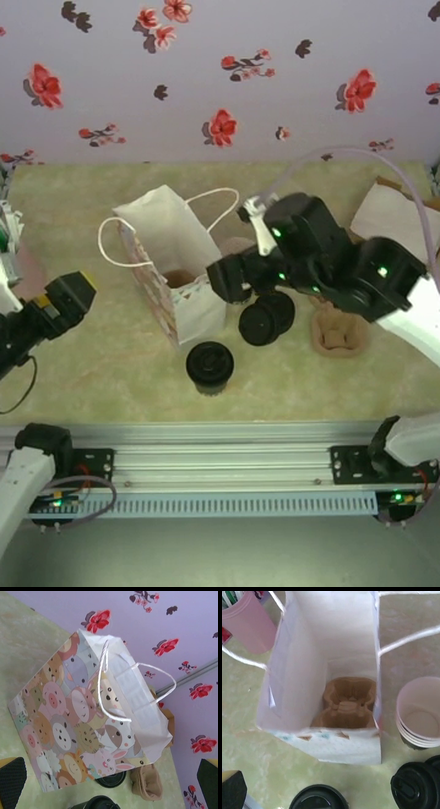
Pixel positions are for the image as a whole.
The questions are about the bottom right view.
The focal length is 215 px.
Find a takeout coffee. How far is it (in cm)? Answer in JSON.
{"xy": [319, 807], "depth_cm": 29.0}
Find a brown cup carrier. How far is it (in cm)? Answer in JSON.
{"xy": [347, 703], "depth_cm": 39.6}
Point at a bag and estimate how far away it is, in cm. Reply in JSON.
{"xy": [328, 644], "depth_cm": 40.7}
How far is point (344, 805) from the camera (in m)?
0.298
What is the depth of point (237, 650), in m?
0.616
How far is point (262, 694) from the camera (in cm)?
21.3
